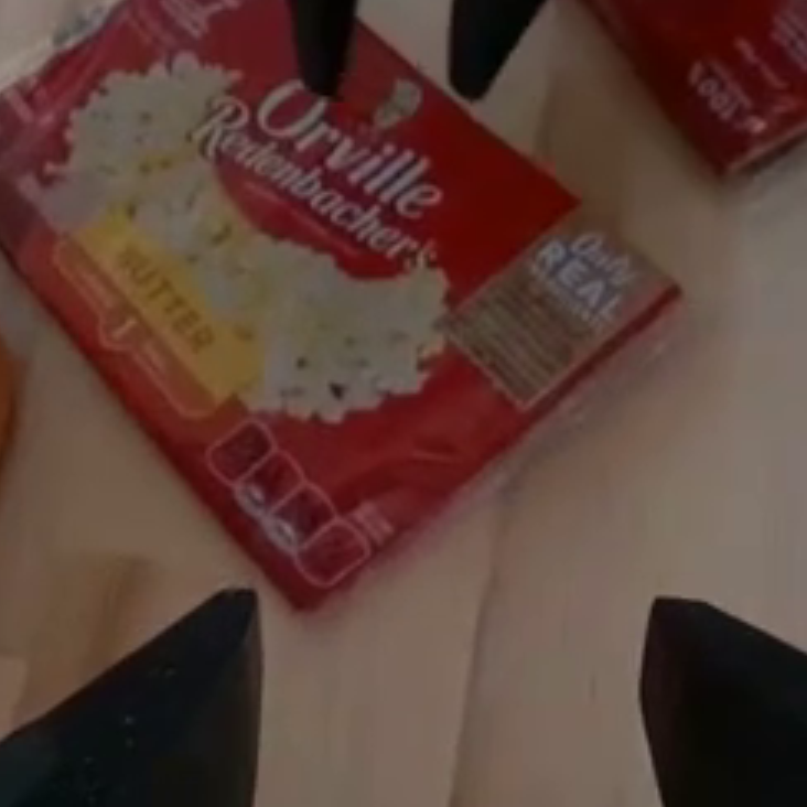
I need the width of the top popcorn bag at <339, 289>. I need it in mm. About 100 mm
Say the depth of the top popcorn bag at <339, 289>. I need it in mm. About 231 mm
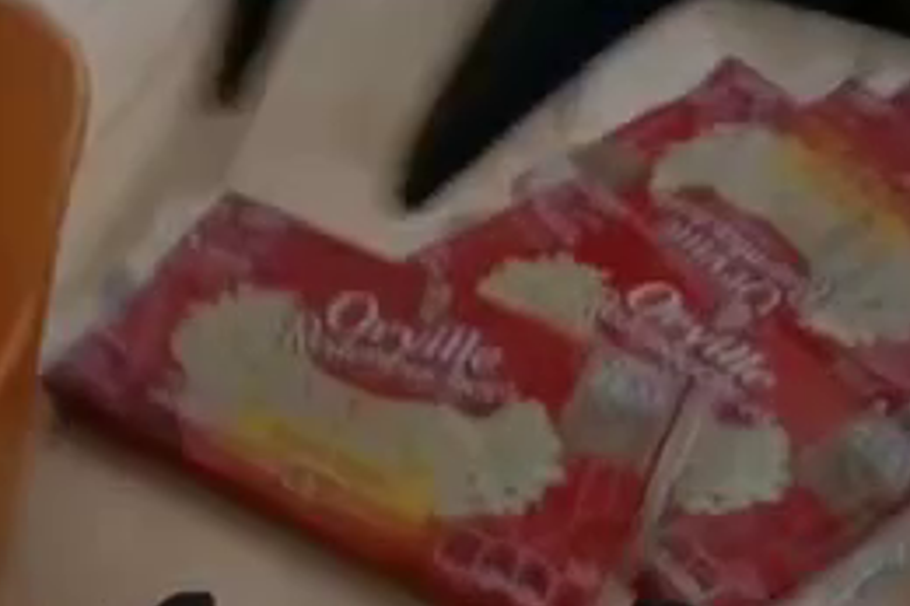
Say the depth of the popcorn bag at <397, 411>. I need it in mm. About 311 mm
